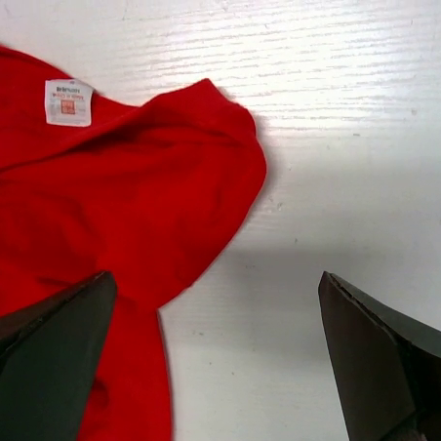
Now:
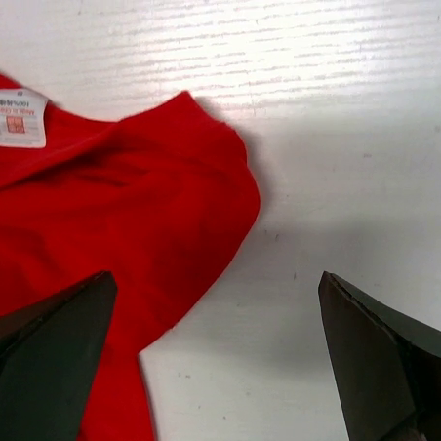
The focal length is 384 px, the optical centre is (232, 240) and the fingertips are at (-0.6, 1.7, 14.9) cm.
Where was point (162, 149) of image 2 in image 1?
[187, 123]
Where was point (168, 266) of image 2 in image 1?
[187, 230]
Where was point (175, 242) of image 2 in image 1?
[194, 208]
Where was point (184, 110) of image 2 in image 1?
[205, 92]
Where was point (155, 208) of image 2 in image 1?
[178, 177]
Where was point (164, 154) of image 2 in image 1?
[188, 128]
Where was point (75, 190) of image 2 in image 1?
[114, 160]
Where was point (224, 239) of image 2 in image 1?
[236, 203]
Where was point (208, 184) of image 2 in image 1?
[223, 154]
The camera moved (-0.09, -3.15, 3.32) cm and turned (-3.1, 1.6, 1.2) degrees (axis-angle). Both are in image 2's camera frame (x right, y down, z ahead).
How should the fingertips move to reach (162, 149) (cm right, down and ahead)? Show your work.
In image 1: (187, 123)
Lens distortion: small
With the camera's turn undone = (187, 123) rotated by (3.1, -1.6, -1.2) degrees = (172, 101)
Shift in y = 101 - 149 = -48 px
Pixels from centre = 101 - 240 = -139 px
Depth = (focal length · move down - pixels from centre · move ahead) / shift = (384 · (-3.15) - (-139) · 3.32) / (-48) = (-1209.6 - (-461.48)) / (-48) = -748.12 / (-48) = 15.6 cm
Right of the camera = (x - centre x) · depth / focal length = (162 - 232) · 15.6 / 384 = -2.8 cm
Down from the camera = (y - centre y) · depth / focal length = (149 - 240) · 15.6 / 384 = -3.7 cm
From the fingertips = (right, down, depth) - fingertips = (-2.8, -3.7, 15.6) - (-0.6, 1.7, 14.9) = (-2.2, -5.4, 0.7) cm
Between the fingers? no
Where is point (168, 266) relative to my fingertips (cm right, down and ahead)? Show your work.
In image 1: (187, 230)
Lens distortion: small
With the camera's turn undone = (187, 230) rotated by (3.1, -1.6, -1.2) degrees = (176, 210)
Shift in y = 210 - 266 = -56 px
Pixels from centre = 210 - 240 = -30 px
Depth = (focal length · move down - pixels from centre · move ahead) / shift = (384 · (-3.15) - (-30) · 3.32) / (-56) = (-1209.6 - (-99.6)) / (-56) = -1110 / (-56) = 19.8 cm
Right of the camera = (x - centre x) · depth / focal length = (168 - 232) · 19.8 / 384 = -3.3 cm
Down from the camera = (y - centre y) · depth / focal length = (266 - 240) · 19.8 / 384 = 1.3 cm
From the fingertips = (right, down, depth) - fingertips = (-3.3, 1.3, 19.8) - (-0.6, 1.7, 14.9) = (-2.7, -0.4, 4.9) cm
Between the fingers? no
